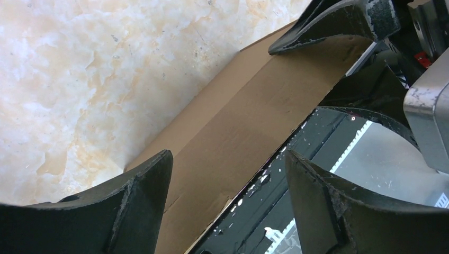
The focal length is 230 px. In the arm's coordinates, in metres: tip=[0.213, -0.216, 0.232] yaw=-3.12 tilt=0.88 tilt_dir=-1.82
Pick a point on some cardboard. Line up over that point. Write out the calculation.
Cardboard: at (238, 121)
Where the gripper would land: (221, 153)
Offset right in the image ≈ 0.017 m
Offset up in the image ≈ 0.024 m
Image right, in the arm's axes = (cos(yaw), sin(yaw)) = (cos(-3.12), sin(-3.12)) = (-1.000, -0.022)
Image up, in the arm's axes = (-sin(yaw), cos(yaw)) = (0.022, -1.000)
Move = offset right × image right + offset up × image up = 0.017 × (-1.000, -0.022) + 0.024 × (0.022, -1.000) = (-0.016, -0.024) m
Target = tip + move = (0.213, -0.216) + (-0.016, -0.024) = (0.197, -0.240) m
Distance to move = √((-0.016)² + (-0.024)²) = 0.029 m
Already lined up (within 0.02 m)? 0.029 ≥ 0.02, so no
